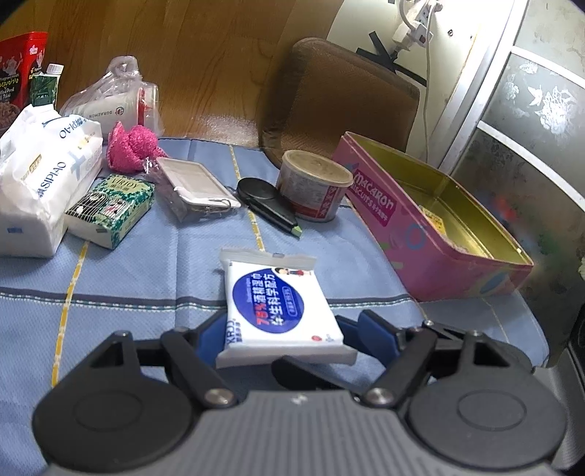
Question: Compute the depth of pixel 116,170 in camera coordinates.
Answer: About 9.6 in

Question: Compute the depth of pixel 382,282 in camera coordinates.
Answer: About 10.1 in

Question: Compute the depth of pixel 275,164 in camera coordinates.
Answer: About 16.2 in

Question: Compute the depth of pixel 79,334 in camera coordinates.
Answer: About 4.6 in

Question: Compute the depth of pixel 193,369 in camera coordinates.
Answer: About 2.7 in

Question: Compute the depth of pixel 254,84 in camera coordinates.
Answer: About 16.8 in

